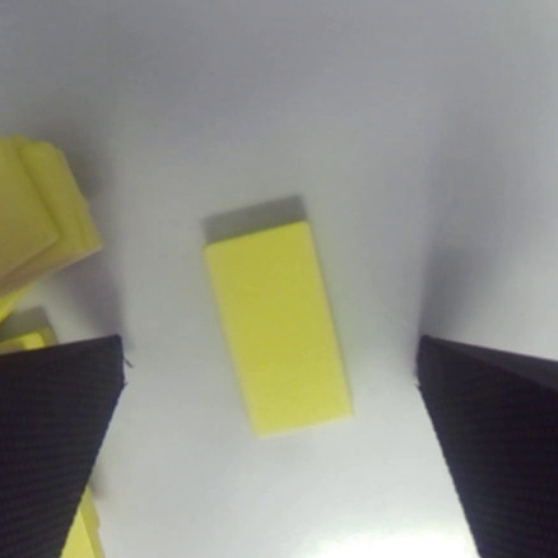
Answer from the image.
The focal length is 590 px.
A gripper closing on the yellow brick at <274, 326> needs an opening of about 0.021 m.
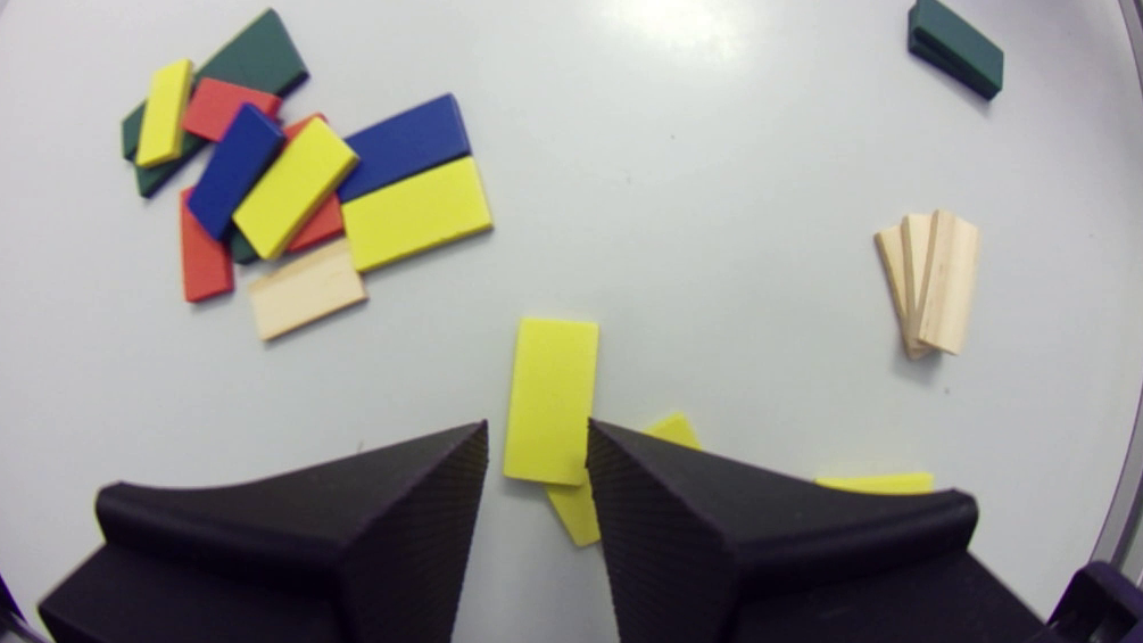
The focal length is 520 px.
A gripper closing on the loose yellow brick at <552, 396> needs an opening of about 0.021 m.
